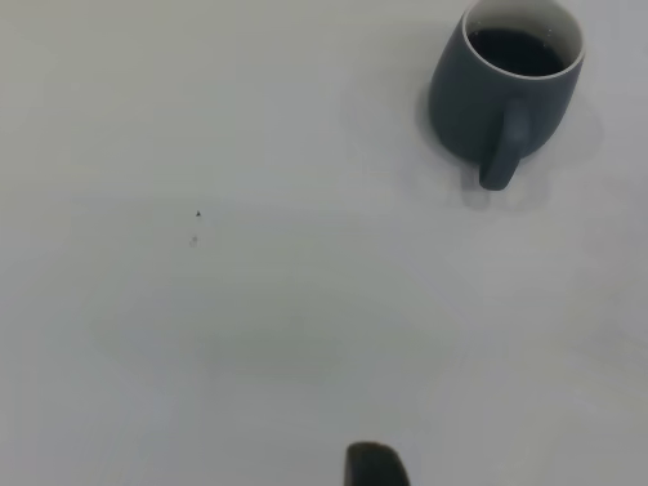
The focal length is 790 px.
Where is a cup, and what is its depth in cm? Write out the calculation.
Pixel: (500, 84)
Opposite edges: (443, 52), (562, 118)
Size in the image = sqrt((562 - 443)**2 + (118 - 52)**2) = 136 px
Actual size ~ 9.0 cm
Depth = focal length * actual size / size in the image = 790 * 9.0 / 136 = 52.3 cm
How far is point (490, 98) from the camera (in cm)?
50.7
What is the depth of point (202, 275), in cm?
52.3
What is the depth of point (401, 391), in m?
0.49
